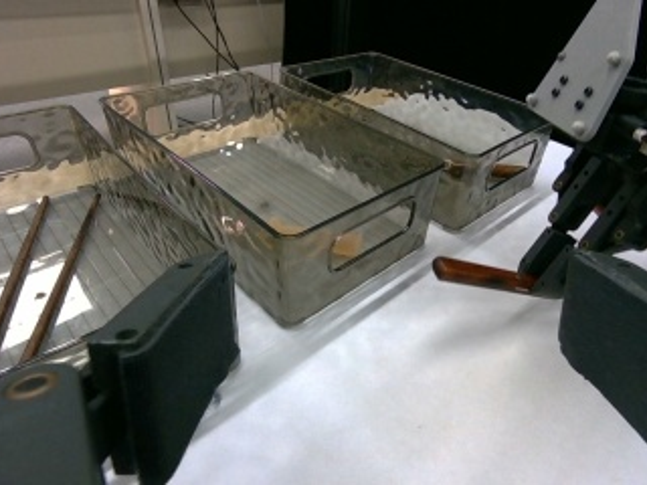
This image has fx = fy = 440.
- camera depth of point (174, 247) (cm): 29.1
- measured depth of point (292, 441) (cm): 23.1
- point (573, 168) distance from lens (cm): 27.0
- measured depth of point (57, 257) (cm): 33.8
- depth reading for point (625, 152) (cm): 21.9
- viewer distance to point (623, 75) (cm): 19.2
